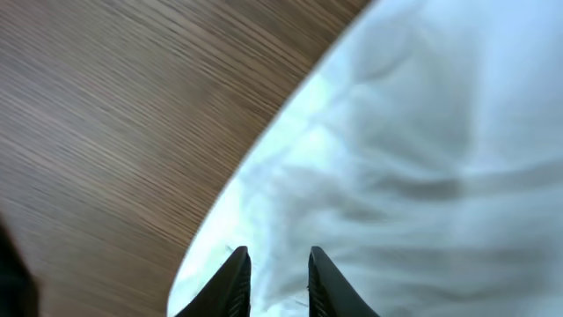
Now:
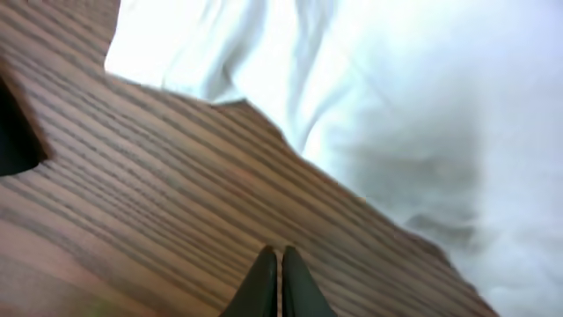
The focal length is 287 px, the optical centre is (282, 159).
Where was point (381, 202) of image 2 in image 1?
out of view
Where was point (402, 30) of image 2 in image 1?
out of view
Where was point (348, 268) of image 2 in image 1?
out of view
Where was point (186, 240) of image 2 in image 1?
out of view
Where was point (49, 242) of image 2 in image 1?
out of view
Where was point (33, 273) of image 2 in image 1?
out of view
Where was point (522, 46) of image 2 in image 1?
out of view
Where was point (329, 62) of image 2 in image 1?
out of view
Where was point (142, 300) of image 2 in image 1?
out of view
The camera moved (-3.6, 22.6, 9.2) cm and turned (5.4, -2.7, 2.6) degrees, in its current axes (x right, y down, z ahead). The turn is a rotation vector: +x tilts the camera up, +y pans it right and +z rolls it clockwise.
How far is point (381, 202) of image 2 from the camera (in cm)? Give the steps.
Same point in image 1: out of view, so can't triangulate
Estimated depth ≈ 14.3 cm
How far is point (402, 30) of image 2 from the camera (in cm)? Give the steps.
Same point in image 1: out of view, so can't triangulate
Estimated depth ≈ 11.8 cm
